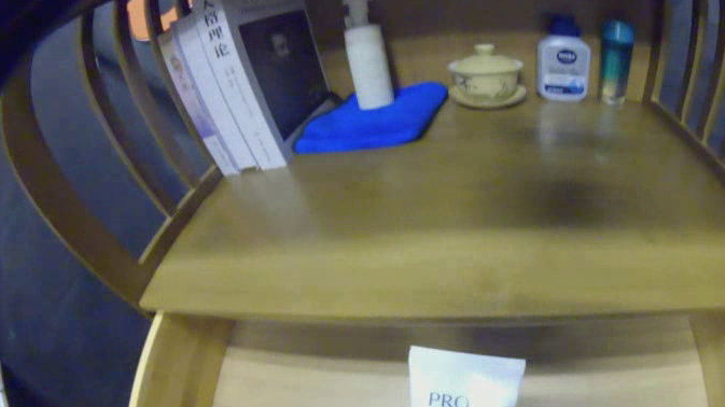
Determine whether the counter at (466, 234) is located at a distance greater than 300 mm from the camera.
No.
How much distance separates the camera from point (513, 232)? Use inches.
8 in.
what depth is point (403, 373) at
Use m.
0.26 m.
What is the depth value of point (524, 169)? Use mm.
256 mm.
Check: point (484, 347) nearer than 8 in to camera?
No.
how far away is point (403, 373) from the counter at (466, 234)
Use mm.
149 mm.
